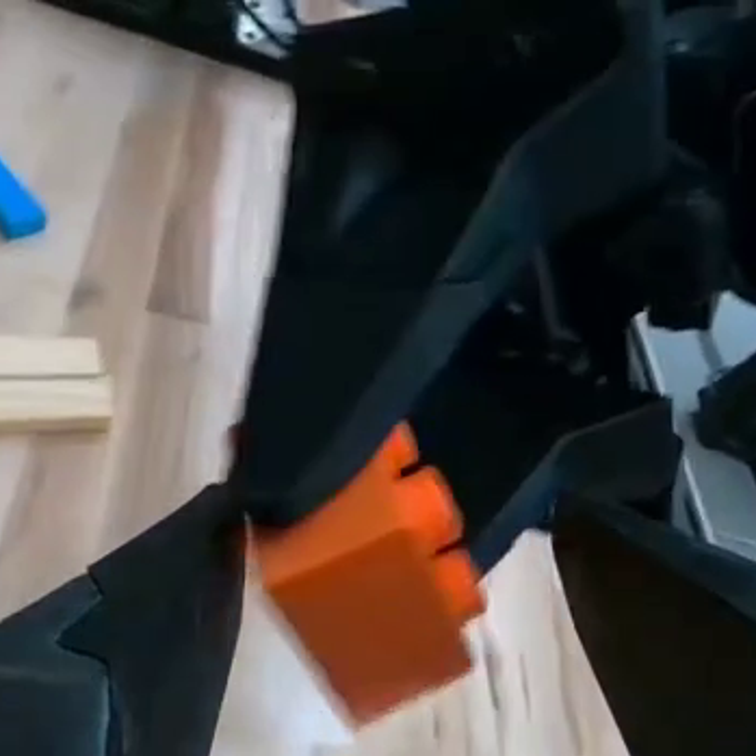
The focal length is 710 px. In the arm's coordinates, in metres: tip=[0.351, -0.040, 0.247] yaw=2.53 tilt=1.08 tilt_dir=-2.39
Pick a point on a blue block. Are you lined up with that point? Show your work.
Blue block: pixel (7, 202)
Where the gripper would land if it went straight down: below the picture
Offset right in the picture ≈ -0.140 m
Offset up in the picture ≈ 0.294 m
Picture right, in the arm's axes = (cos(yaw), sin(yaw)) = (cos(2.53), sin(2.53)) = (-0.819, 0.574)
Picture up, in the arm's axes = (-sin(yaw), cos(yaw)) = (-0.574, -0.819)
Move = offset right · picture right + offset up · picture up = -0.140 · (-0.819, 0.574) + 0.294 · (-0.574, -0.819) = (-0.054, -0.321) m
Goal = tip + move = (0.351, -0.040) + (-0.054, -0.321) = (0.297, -0.361) m
Distance to move = √((-0.054)² + (-0.321)²) = 0.326 m
Lined up (within 0.02 m)? 0.326 ≥ 0.02, so no
